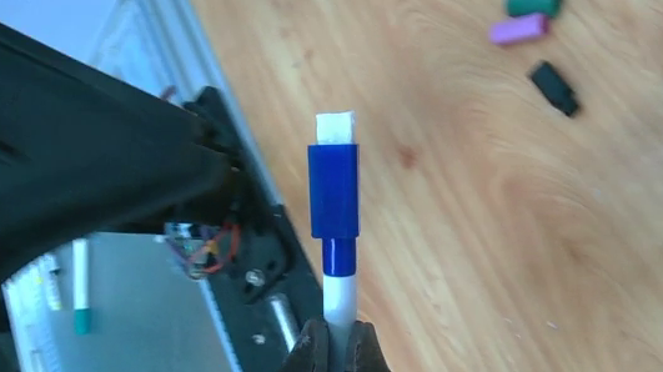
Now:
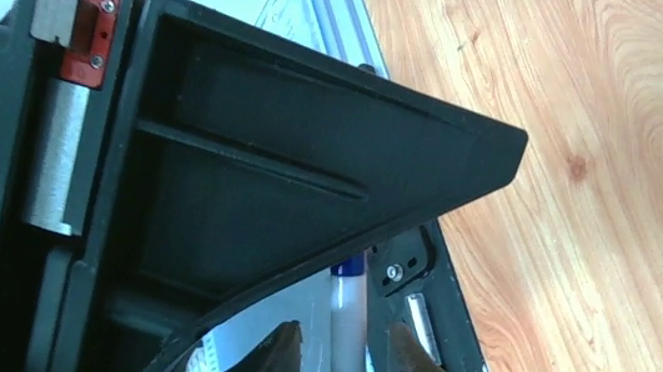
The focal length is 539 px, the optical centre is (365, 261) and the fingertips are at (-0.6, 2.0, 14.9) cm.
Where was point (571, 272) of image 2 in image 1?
[413, 248]
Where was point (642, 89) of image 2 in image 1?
[450, 86]
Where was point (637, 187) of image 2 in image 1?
[456, 167]
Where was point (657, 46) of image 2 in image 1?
[457, 50]
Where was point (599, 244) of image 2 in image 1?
[434, 219]
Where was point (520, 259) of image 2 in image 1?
[369, 244]
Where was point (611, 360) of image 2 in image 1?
[454, 317]
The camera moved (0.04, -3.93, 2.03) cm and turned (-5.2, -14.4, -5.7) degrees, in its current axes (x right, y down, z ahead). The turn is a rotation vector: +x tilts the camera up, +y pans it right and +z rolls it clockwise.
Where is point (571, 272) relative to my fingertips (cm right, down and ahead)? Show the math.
In image 1: (413, 248)
Lens distortion: small
With the camera's turn undone = (413, 248) rotated by (5.2, 14.4, 5.7) degrees = (560, 209)
Shift in y = 209 - 272 = -63 px
Pixels from centre = 209 - 261 = -52 px
Depth = (focal length × move down - pixels from centre × move ahead) / shift = (539 × (-3.93) - (-52) × 2.03) / (-63) = (-2118.27 - (-105.56)) / (-63) = -2012.71 / (-63) = 31.9 cm
Right of the camera = (x - centre x) × depth / focal length = (571 - 365) × 31.9 / 539 = 12.2 cm
Down from the camera = (y - centre y) × depth / focal length = (272 - 261) × 31.9 / 539 = 0.7 cm
Offset = (right, down, depth) - fingertips = (12.2, 0.7, 31.9) - (-0.6, 2.0, 14.9) = (12.8, -1.3, 17.0) cm
Between the fingers? no
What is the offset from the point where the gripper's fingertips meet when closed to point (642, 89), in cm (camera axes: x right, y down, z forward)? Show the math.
In image 1: (450, 86)
Lens distortion: small
With the camera's turn undone = (450, 86) rotated by (5.2, 14.4, 5.7) degrees = (626, 31)
Shift in y = 31 - 89 = -58 px
Pixels from centre = 31 - 261 = -230 px
Depth = (focal length × move down - pixels from centre × move ahead) / shift = (539 × (-3.93) - (-230) × 2.03) / (-58) = (-2118.27 - (-466.9)) / (-58) = -1651.37 / (-58) = 28.5 cm
Right of the camera ≈ 14.8 cm
Down from the camera ≈ -9.2 cm
Offset = (right, down, depth) - fingertips = (14.8, -9.2, 28.5) - (-0.6, 2.0, 14.9) = (15.4, -11.2, 13.6) cm
Between the fingers? no
